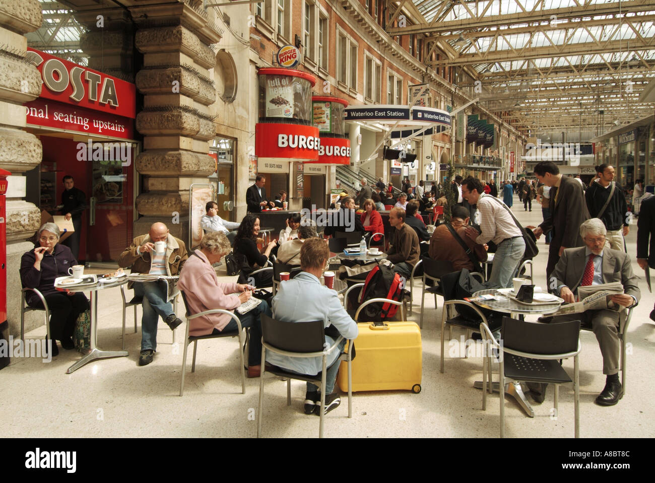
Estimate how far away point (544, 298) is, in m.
4.21
